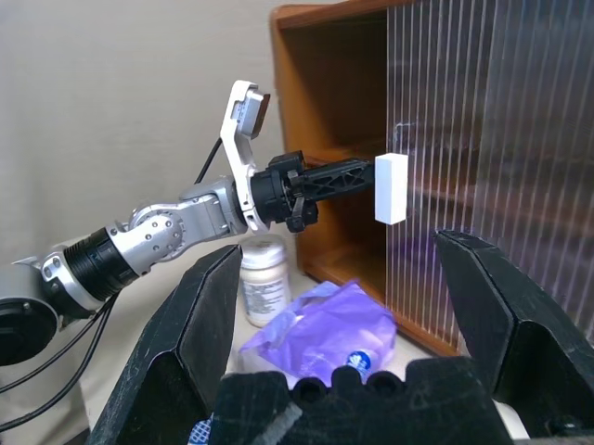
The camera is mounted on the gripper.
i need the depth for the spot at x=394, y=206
30.8 cm
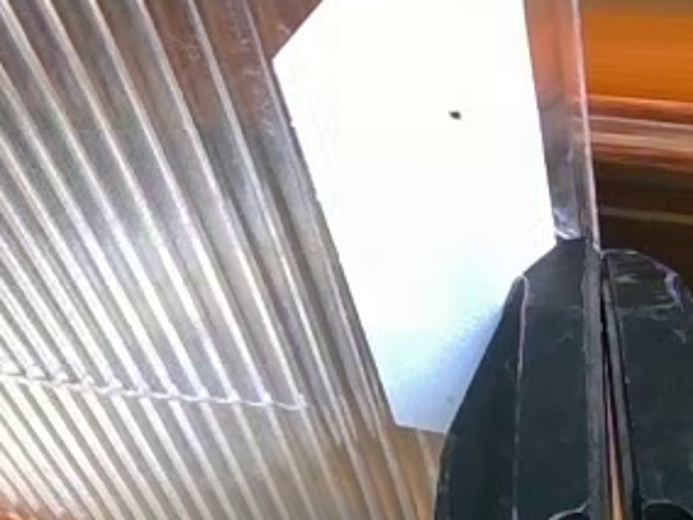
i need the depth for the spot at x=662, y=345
8.3 cm
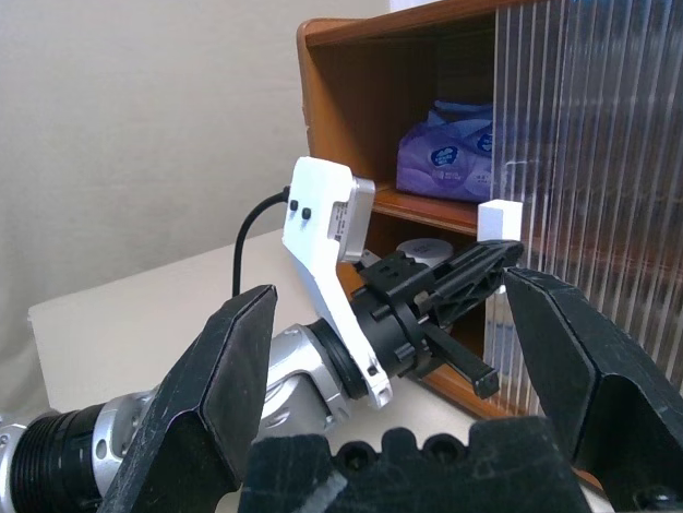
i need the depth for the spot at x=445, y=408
32.9 cm
